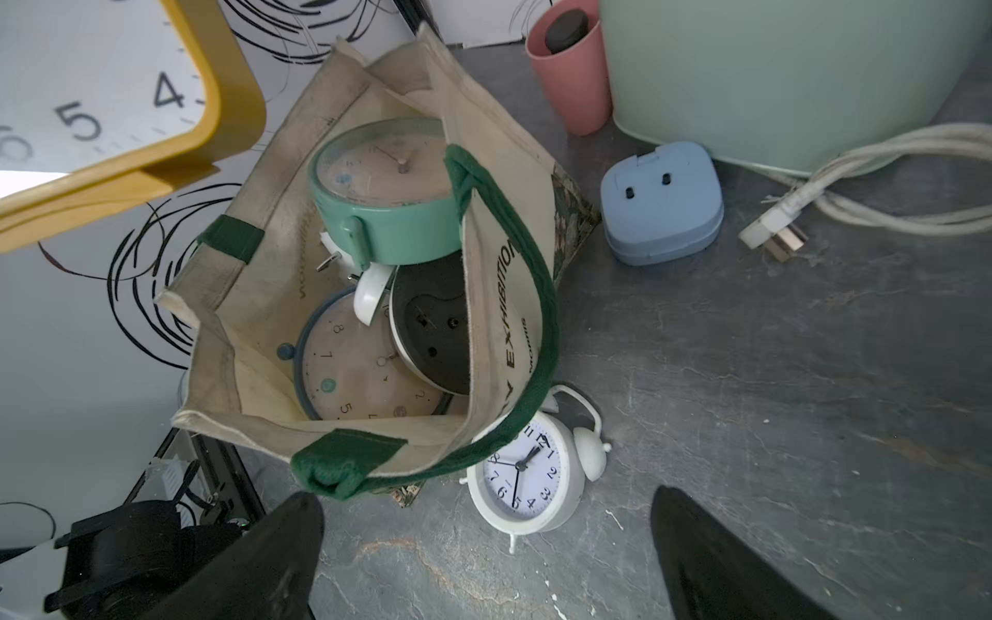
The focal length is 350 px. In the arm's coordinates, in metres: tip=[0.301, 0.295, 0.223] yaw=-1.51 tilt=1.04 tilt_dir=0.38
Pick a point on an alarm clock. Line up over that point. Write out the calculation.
Alarm clock: pixel (528, 483)
Where the gripper would land: (617, 510)
Gap right in the image ≈ -0.058 m
Gap up in the image ≈ 0.017 m
Image right, in the arm's axes = (cos(yaw), sin(yaw)) = (cos(-1.51), sin(-1.51)) = (0.061, -0.998)
Image up, in the arm's axes = (-sin(yaw), cos(yaw)) = (0.998, 0.061)
Move = gap right × image right + gap up × image up = -0.058 × (0.061, -0.998) + 0.017 × (0.998, 0.061) = (0.013, 0.059) m
New position = tip + move = (0.301, 0.295) + (0.013, 0.059) = (0.314, 0.354) m
Distance to move = √(0.013² + 0.059²) = 0.060 m
Lined up before moving (within 0.02 m)? 0.060 ≥ 0.02, so no
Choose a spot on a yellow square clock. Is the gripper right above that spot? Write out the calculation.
Yellow square clock: pixel (132, 99)
Where the gripper would land: (617, 510)
Gap right in the image ≈ -0.083 m
Gap up in the image ≈ 0.104 m
Image right, in the arm's axes = (cos(yaw), sin(yaw)) = (cos(-1.51), sin(-1.51)) = (0.061, -0.998)
Image up, in the arm's axes = (-sin(yaw), cos(yaw)) = (0.998, 0.061)
Move = gap right × image right + gap up × image up = -0.083 × (0.061, -0.998) + 0.104 × (0.998, 0.061) = (0.099, 0.089) m
New position = tip + move = (0.301, 0.295) + (0.099, 0.089) = (0.400, 0.384) m
Distance to move = √(0.099² + 0.089²) = 0.133 m
Lined up (within 0.02 m)? 0.133 ≥ 0.02, so no
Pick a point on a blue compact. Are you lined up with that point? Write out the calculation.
Blue compact: pixel (663, 199)
Where the gripper would land: (617, 510)
Gap right in the image ≈ 0.079 m
Gap up in the image ≈ 0.213 m
Image right, in the arm's axes = (cos(yaw), sin(yaw)) = (cos(-1.51), sin(-1.51)) = (0.061, -0.998)
Image up, in the arm's axes = (-sin(yaw), cos(yaw)) = (0.998, 0.061)
Move = gap right × image right + gap up × image up = 0.079 × (0.061, -0.998) + 0.213 × (0.998, 0.061) = (0.217, -0.066) m
New position = tip + move = (0.301, 0.295) + (0.217, -0.066) = (0.518, 0.229) m
Distance to move = √(0.217² + (-0.066)²) = 0.227 m
Lined up (within 0.02 m)? 0.227 ≥ 0.02, so no
